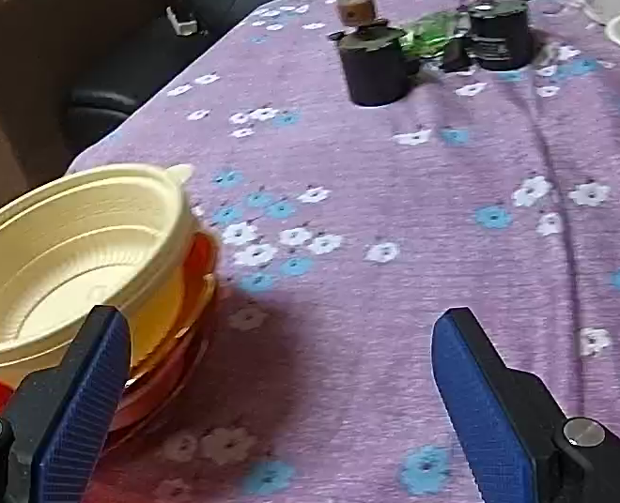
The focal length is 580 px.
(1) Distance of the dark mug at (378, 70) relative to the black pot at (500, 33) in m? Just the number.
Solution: 0.118
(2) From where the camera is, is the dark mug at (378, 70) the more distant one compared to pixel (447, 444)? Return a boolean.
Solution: true
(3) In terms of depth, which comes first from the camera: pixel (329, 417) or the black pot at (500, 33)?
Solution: pixel (329, 417)
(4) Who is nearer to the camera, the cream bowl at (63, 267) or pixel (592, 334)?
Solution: pixel (592, 334)
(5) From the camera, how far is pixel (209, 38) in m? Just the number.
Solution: 1.628
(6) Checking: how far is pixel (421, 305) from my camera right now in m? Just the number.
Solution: 0.309
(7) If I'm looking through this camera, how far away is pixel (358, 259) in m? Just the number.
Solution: 0.351
